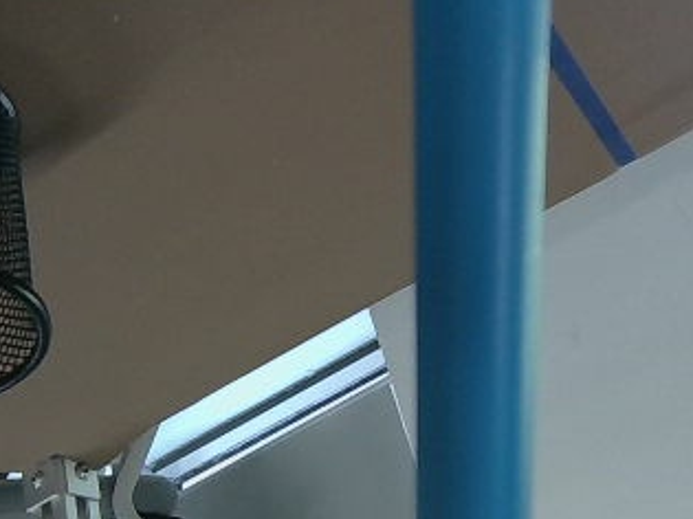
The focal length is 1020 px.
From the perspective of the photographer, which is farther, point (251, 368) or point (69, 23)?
point (251, 368)

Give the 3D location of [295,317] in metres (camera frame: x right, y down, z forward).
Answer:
(-0.028, 0.033, 0.564)

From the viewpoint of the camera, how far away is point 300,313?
56.1cm

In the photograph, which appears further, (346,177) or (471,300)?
(346,177)

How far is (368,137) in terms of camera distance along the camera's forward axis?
45.7 centimetres

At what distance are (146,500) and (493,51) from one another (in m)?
1.743

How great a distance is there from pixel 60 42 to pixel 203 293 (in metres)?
0.179

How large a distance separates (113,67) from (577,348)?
56.85 inches

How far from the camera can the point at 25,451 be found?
61.0 cm

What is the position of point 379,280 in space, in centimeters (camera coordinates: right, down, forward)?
(1.8, 1.2, 55.4)

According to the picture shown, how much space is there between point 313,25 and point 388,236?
0.151 metres

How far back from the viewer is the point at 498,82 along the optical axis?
0.091 m

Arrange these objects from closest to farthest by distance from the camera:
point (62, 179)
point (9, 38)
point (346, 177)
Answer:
point (9, 38)
point (62, 179)
point (346, 177)

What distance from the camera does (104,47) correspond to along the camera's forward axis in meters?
0.383

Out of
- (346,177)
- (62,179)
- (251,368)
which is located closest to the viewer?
(62,179)

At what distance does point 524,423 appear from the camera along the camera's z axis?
103 millimetres

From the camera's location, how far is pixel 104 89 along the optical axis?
0.399 m

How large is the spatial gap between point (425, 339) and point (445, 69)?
0.027 m

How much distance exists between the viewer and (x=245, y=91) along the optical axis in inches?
16.45

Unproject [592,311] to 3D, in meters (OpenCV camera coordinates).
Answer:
(0.427, 0.090, 1.745)

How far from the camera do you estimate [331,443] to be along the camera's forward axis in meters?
2.096

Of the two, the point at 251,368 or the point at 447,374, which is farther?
the point at 251,368

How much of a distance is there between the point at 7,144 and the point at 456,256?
31.6cm
